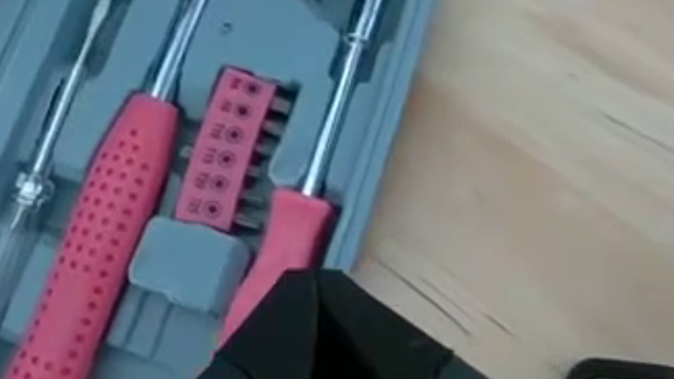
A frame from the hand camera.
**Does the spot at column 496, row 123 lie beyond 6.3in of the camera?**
Yes

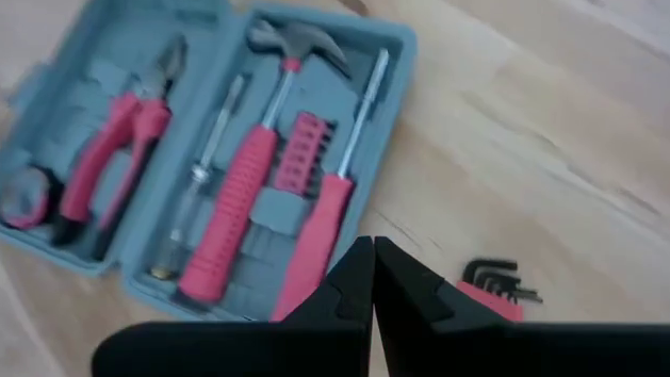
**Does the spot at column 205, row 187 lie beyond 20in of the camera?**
No

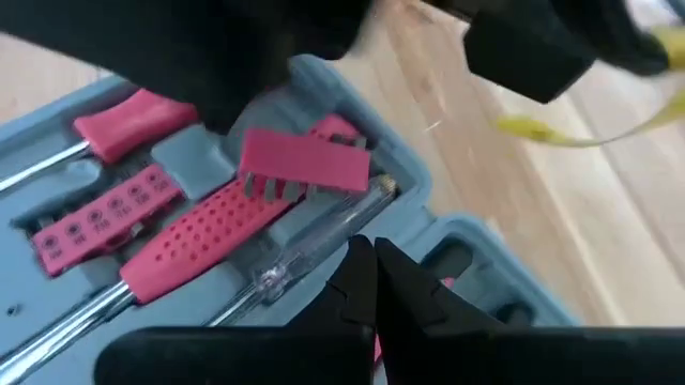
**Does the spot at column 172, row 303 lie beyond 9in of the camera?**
No

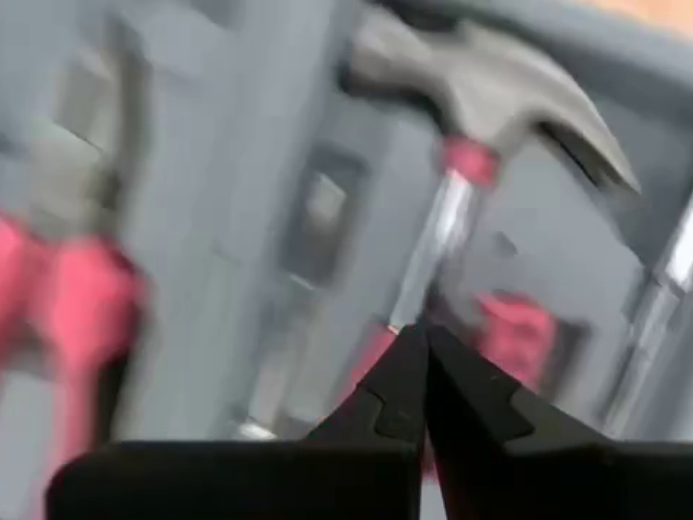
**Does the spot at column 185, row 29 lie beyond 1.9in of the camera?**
Yes

